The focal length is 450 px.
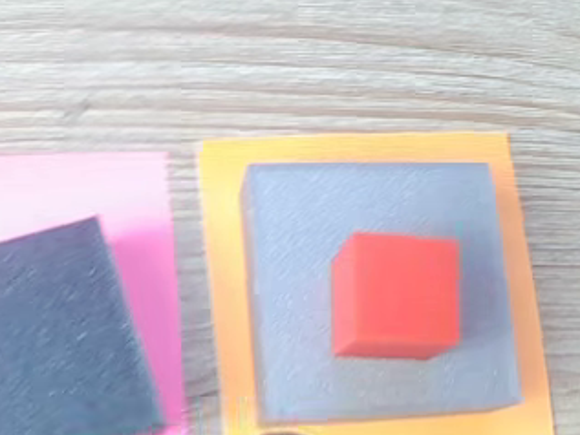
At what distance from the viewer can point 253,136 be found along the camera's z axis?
10.21 inches

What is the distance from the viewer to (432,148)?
0.289 m

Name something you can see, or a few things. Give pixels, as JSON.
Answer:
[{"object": "wide flat grey foam slab", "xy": [374, 291]}, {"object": "smaller black slab", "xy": [28, 348]}, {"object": "orange paper square", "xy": [529, 397]}]

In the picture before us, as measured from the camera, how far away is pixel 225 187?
0.248 m

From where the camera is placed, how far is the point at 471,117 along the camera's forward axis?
0.299 metres

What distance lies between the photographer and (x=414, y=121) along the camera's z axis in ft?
0.950
